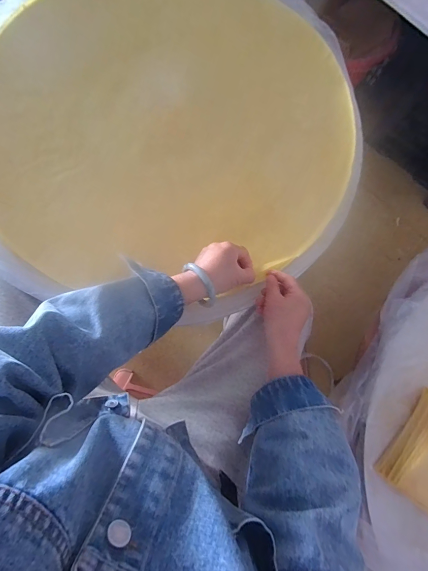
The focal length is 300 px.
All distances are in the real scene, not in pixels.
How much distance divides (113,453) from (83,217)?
390mm

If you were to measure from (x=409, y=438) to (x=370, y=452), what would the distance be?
2.57 inches

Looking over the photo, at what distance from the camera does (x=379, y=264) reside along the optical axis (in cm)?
107.3

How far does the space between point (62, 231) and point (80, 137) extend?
170 millimetres

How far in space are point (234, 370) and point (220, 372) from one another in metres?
0.03

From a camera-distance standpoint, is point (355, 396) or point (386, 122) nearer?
point (355, 396)

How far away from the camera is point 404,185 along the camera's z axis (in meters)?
1.15

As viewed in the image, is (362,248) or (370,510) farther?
(362,248)

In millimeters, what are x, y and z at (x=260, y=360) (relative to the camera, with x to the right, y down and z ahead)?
(71, 115, 480)

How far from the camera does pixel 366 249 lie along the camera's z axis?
1.10 meters

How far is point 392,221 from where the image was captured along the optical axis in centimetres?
112.6

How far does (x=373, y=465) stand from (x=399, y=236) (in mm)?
845

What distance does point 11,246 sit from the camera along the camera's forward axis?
0.48 metres

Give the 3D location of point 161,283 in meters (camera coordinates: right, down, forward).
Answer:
(-0.065, -0.004, 0.372)

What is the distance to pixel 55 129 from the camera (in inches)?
19.84

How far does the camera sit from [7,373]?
23.9 centimetres

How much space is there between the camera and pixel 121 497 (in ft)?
0.73

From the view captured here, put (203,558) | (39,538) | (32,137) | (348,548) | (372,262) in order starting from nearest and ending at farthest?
(39,538) → (203,558) → (348,548) → (32,137) → (372,262)

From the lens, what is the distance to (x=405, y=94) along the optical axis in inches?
42.08

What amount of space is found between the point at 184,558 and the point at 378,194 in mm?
1269

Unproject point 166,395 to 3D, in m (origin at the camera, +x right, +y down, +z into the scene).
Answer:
(-0.078, 0.176, 0.495)

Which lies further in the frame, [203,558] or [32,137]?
[32,137]

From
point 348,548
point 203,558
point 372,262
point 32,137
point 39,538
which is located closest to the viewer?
point 39,538
